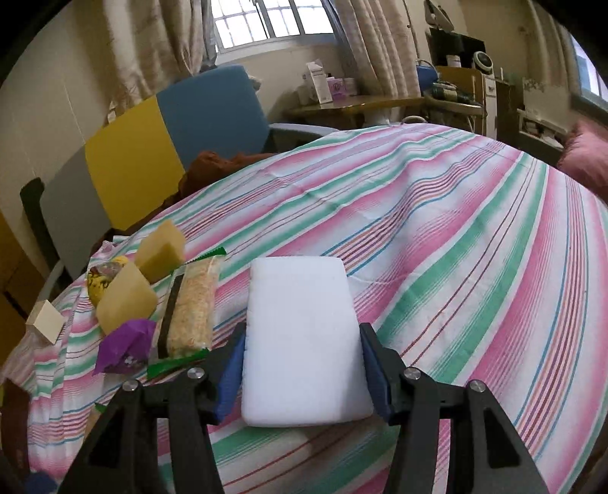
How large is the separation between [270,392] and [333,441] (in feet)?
0.129

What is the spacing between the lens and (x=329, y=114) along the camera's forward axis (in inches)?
30.37

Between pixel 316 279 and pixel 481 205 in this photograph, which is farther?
pixel 481 205

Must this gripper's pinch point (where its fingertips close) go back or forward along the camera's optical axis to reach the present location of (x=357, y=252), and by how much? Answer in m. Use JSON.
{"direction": "forward", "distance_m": 0.047}

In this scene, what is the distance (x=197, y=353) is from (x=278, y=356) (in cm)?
6.2

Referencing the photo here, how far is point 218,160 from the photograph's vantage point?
39.8 centimetres

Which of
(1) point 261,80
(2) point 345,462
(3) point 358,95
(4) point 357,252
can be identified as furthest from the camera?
(3) point 358,95

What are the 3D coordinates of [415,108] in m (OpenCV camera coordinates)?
(0.554, -0.770, 0.847)

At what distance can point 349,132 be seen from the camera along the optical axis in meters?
0.432

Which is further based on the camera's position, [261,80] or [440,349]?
[261,80]

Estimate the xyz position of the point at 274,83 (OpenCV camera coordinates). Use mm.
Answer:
(-148, -974, 960)

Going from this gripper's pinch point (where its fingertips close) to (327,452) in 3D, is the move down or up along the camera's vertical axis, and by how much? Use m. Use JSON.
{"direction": "down", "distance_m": 0.049}

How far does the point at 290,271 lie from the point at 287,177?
8.67 inches

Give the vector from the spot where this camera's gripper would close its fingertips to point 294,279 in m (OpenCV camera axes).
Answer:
(-0.005, -0.029, 0.002)

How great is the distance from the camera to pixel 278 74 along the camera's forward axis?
93.7cm

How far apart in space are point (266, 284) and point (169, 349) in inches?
3.19

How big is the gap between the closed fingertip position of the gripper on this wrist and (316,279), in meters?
0.030

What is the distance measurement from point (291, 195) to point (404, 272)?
7.02 inches

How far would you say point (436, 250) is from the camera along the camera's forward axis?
152mm

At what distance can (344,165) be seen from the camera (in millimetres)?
310

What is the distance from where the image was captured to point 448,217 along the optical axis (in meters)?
0.176

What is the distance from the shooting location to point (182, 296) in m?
0.160

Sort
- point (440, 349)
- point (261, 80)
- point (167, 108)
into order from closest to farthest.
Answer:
1. point (440, 349)
2. point (167, 108)
3. point (261, 80)

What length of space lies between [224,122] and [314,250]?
82.2 cm

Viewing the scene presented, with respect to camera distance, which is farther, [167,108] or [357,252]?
[167,108]

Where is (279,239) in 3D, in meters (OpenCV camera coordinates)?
(-0.021, -0.024, 0.215)

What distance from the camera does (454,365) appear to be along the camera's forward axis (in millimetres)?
94
